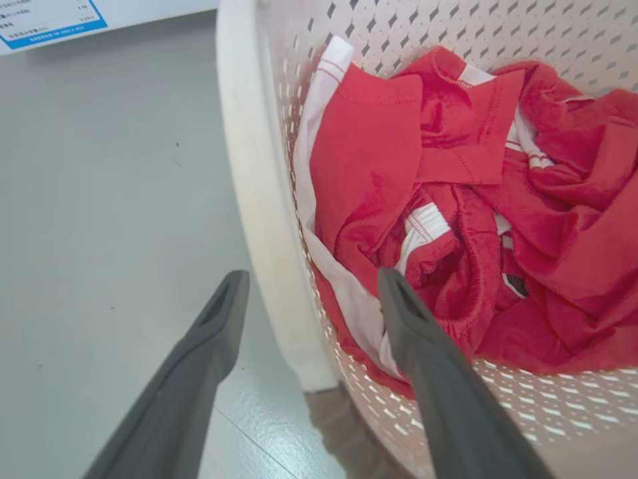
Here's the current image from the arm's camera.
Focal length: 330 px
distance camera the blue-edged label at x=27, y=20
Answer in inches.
About 7.9 in.
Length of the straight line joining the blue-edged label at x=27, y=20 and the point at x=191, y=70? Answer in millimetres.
About 100 mm.
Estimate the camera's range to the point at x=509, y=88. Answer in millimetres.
About 190 mm.
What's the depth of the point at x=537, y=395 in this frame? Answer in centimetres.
About 14.3 cm.
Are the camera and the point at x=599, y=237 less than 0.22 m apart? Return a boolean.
True
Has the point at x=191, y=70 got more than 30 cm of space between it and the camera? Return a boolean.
False
